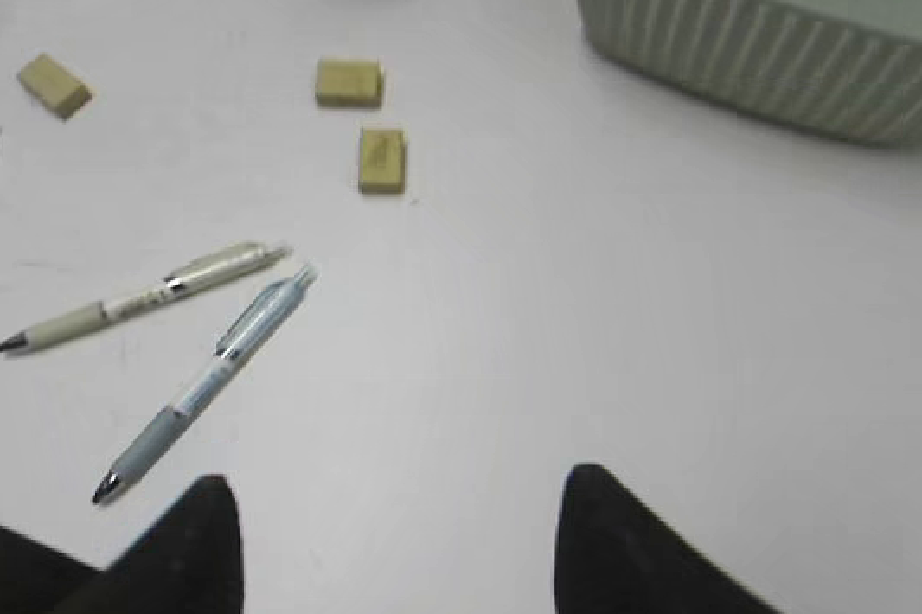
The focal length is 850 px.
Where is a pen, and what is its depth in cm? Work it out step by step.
Position in the image: (284, 296)
Edges: (95, 503), (310, 266)
Size in pixels = sqrt((310 - 95)^2 + (503 - 266)^2) = 320 px
Physical size ≈ 14.4 cm
Depth = focal length * physical size / size in pixels = 850 * 14.4 / 320 = 38.2 cm
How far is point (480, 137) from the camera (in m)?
0.43
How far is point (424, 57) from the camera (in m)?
0.45
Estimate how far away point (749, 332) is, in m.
0.38
